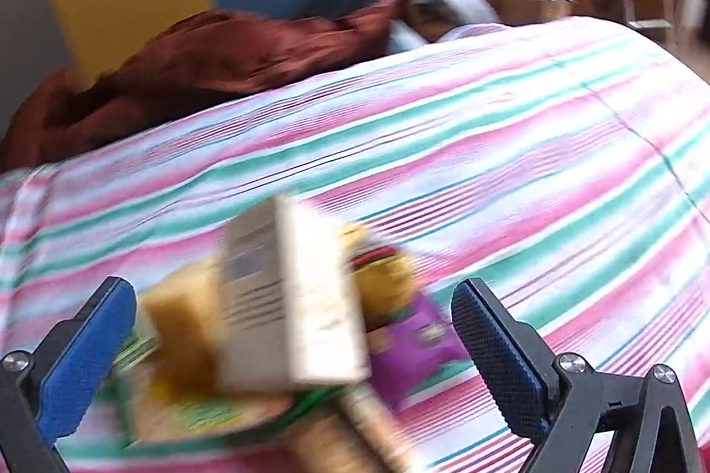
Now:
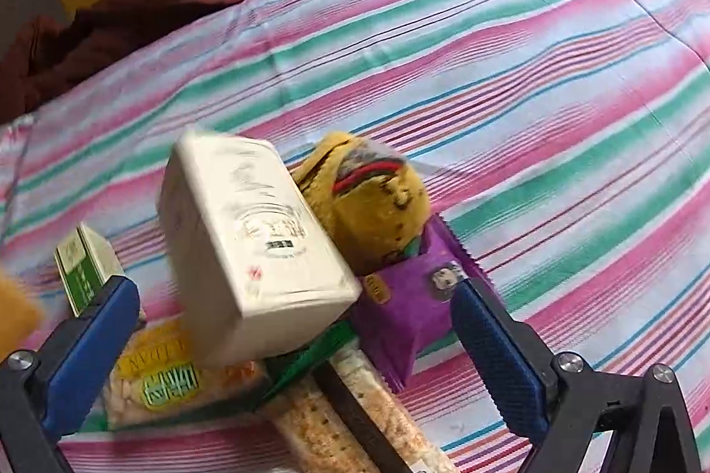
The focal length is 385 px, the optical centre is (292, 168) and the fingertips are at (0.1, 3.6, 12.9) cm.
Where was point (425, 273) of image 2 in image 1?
[415, 329]
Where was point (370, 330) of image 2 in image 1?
[370, 373]
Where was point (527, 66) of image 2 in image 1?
[505, 169]
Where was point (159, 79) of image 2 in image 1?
[185, 156]
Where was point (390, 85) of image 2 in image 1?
[390, 182]
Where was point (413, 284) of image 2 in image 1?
[406, 337]
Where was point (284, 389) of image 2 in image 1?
[302, 415]
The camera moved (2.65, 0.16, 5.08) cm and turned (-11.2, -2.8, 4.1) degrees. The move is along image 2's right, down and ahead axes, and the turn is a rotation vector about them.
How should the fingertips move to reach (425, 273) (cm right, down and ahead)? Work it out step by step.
Match in image 1: (415, 329)
Lens distortion: too large to triangulate
Depth by eye ≈ 14.5 cm
Right of the camera ≈ 5.4 cm
Down from the camera ≈ 4.3 cm
From the fingertips = (right, down, depth) − fingertips = (5.4, 4.3, 14.5) − (0.1, 3.6, 12.9) = (5.3, 0.7, 1.6) cm
Is that point where the fingertips would close? no
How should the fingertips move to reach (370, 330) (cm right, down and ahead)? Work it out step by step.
Match in image 1: (370, 373)
Lens distortion: too large to triangulate
Depth by eye ≈ 14.7 cm
Right of the camera ≈ 3.2 cm
Down from the camera ≈ 6.7 cm
From the fingertips = (right, down, depth) − fingertips = (3.2, 6.7, 14.7) − (0.1, 3.6, 12.9) = (3.1, 3.1, 1.8) cm
Is that point where the fingertips would close? no
